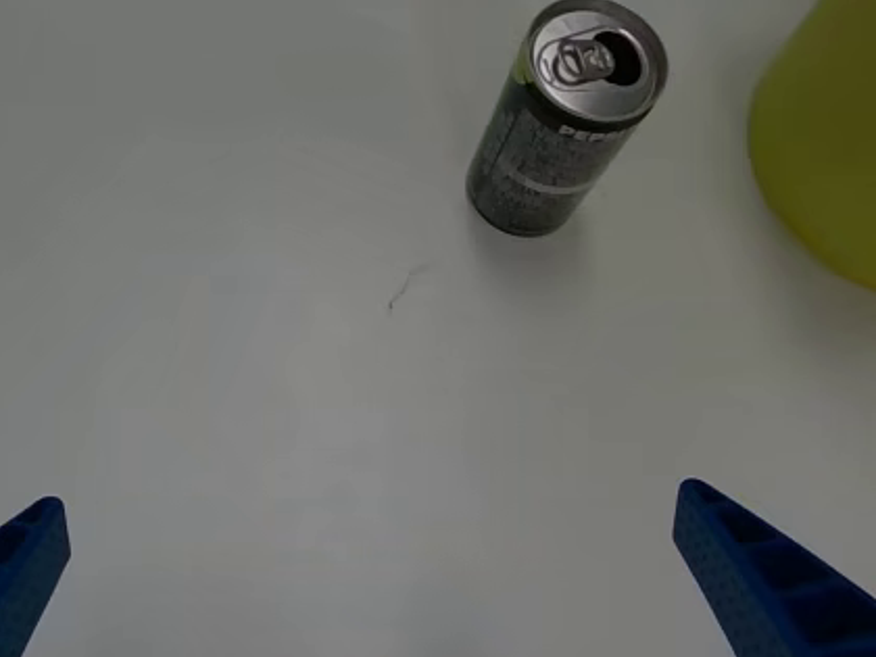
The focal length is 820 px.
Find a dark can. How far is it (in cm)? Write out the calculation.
Position in the image: (578, 82)
Edge pixels: (503, 88), (620, 147)
Size in pixels = √((620 − 503)² + (147 − 88)²) = 131 px
Real size ≈ 4.8 cm
Distance = focal length × real size / size in pixels = 820 × 4.8 / 131 = 30.0 cm
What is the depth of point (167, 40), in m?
0.383
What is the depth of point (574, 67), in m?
0.283
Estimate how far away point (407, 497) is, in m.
0.322
